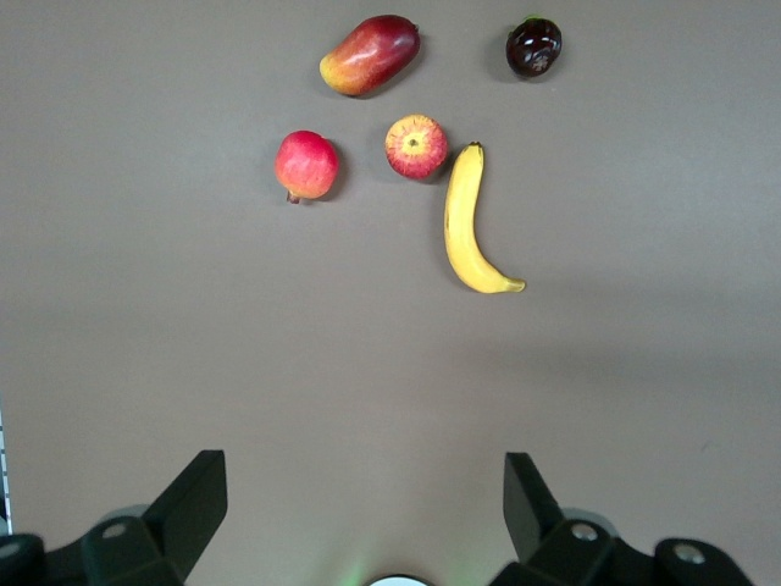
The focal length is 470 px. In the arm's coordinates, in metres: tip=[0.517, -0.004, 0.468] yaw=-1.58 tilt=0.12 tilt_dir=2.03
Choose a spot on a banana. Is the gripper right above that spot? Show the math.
Banana: at (464, 225)
Spot straight below the gripper: (425, 293)
Error right in the image ~ 0.049 m
Error up in the image ~ 0.089 m
Image right, in the arm's axes = (cos(yaw), sin(yaw)) = (cos(-1.58), sin(-1.58)) = (-0.009, -1.000)
Image up, in the arm's axes = (-sin(yaw), cos(yaw)) = (1.000, -0.009)
Move = error right * image right + error up * image up = 0.049 * (-0.009, -1.000) + 0.089 * (1.000, -0.009) = (0.089, -0.050) m
Goal = tip + move = (0.517, -0.004) + (0.089, -0.050) = (0.606, -0.054) m
Length of the move = sqrt(0.089**2 + (-0.050)**2) = 0.102 m
Lined up (within 0.02 m)? 0.102 >= 0.02, so no
